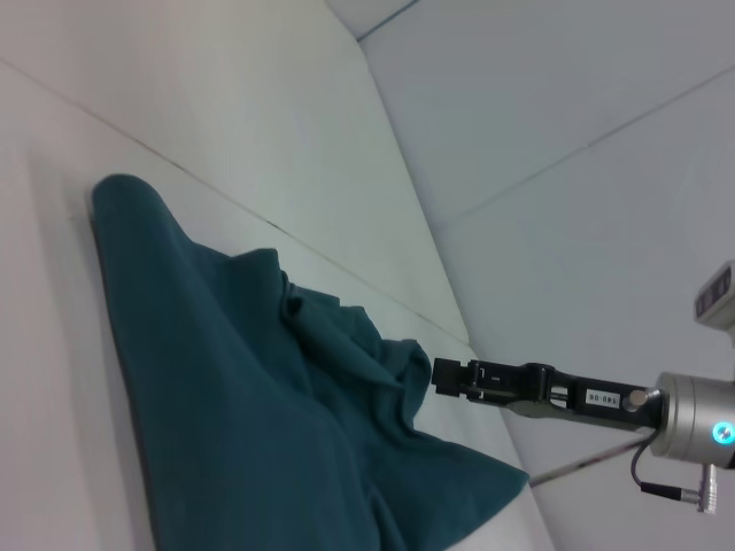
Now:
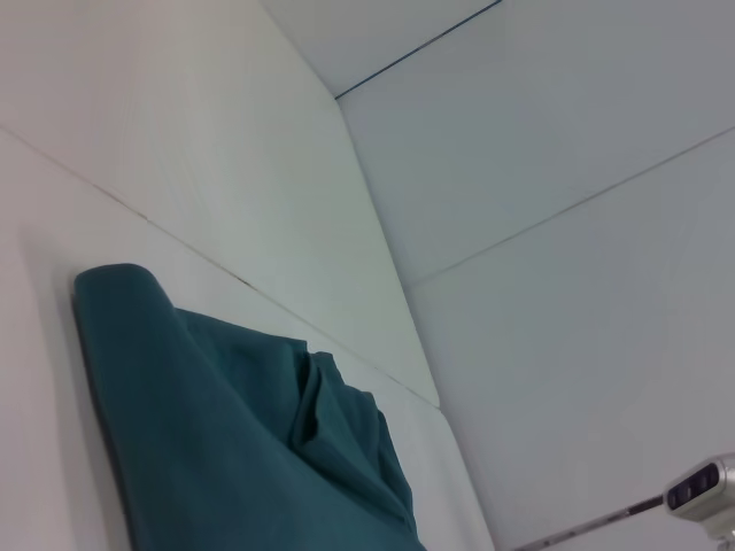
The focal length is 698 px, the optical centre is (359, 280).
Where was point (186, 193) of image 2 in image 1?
[215, 143]
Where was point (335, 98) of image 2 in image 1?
[358, 40]
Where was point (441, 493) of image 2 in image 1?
[471, 422]
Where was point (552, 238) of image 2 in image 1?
[578, 173]
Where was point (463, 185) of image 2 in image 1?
[488, 124]
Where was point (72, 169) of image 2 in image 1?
[109, 124]
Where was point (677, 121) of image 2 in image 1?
[703, 48]
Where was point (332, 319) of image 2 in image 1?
[360, 261]
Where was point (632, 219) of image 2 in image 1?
[658, 151]
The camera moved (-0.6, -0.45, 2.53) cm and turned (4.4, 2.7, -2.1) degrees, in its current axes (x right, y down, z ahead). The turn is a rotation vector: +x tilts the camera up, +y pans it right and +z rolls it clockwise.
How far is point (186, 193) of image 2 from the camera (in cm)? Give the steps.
In image 1: (215, 143)
Lens distortion: small
Without the rotation = (215, 143) rotated by (-4.4, -2.7, 2.1) degrees = (187, 191)
Parallax in y = 191 - 193 = -2 px, too small to triangulate
Depth by eye: about 51.4 cm
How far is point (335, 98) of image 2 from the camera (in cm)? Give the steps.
In image 1: (358, 40)
Lens distortion: small
Without the rotation = (358, 40) rotated by (-4.4, -2.7, 2.1) degrees = (333, 98)
Parallax in x = 333 - 335 = -2 px, too small to triangulate
Depth by eye: about 119.9 cm
